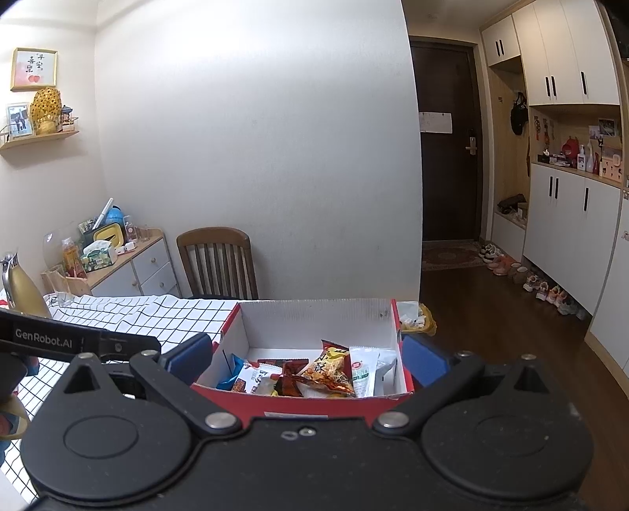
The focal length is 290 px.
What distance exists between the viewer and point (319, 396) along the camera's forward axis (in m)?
0.433

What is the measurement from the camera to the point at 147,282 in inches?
48.97

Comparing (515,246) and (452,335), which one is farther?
(515,246)

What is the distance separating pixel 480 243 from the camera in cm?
270.5

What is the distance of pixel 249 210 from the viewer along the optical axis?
52.14 inches

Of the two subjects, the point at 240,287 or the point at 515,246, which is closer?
the point at 240,287

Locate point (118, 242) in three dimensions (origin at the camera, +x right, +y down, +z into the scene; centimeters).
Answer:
(-92.9, -12.6, 120.6)

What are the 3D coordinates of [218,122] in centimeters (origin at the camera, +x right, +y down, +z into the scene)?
(-40.8, -65.9, 116.1)

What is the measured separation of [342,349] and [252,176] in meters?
1.015

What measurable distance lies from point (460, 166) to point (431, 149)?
0.361 meters

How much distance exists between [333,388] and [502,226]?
2.737 metres

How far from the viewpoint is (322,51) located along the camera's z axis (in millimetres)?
994

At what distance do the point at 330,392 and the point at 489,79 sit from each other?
118.96 inches

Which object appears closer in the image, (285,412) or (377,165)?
(285,412)

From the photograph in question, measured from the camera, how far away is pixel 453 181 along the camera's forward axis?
2608mm

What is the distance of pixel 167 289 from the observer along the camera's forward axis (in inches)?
55.27

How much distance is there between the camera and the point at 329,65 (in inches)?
40.19
